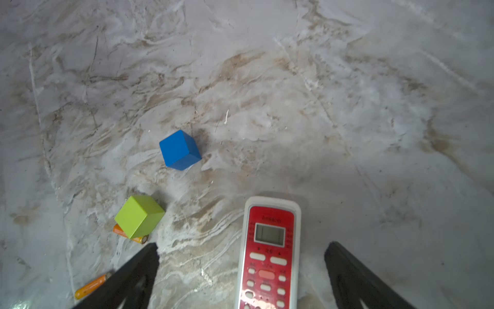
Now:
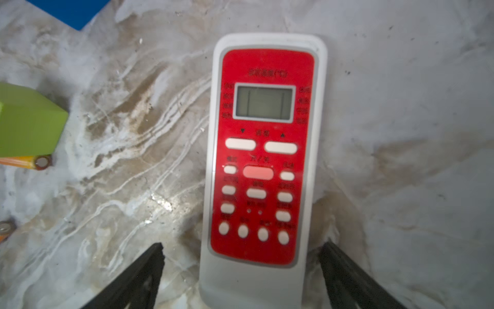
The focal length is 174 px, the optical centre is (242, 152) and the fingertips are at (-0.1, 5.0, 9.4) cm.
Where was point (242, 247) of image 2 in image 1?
out of view
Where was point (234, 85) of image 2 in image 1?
[255, 224]
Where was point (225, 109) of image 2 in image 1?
[250, 235]
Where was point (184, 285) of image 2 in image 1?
out of view
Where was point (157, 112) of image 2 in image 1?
[213, 222]
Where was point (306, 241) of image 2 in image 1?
out of view
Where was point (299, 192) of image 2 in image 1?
[289, 289]
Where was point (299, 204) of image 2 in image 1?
[289, 297]
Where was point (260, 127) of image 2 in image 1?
[267, 247]
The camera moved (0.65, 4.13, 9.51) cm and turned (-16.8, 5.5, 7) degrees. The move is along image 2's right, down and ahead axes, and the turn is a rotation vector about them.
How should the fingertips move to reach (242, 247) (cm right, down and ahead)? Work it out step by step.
In image 1: out of view, so can't triangulate
Depth by eye: about 8.6 cm
Right of the camera: about 0.0 cm
Down from the camera: about 4.4 cm
Offset = (right, down, depth) - fingertips = (0.0, 4.4, 8.6) - (-0.1, 5.0, 9.4) = (0.1, -0.6, -0.8) cm
Between the fingers? yes
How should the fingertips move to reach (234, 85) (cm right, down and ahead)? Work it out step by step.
In image 1: (255, 224)
Lens distortion: small, but non-square pixels can throw off triangulation
Depth by eye: about 8.4 cm
Right of the camera: about -0.4 cm
Down from the camera: about -3.0 cm
Offset = (right, down, depth) - fingertips = (-0.4, -3.0, 8.4) - (-0.1, 5.0, 9.4) = (-0.3, -8.0, -1.0) cm
Between the fingers? no
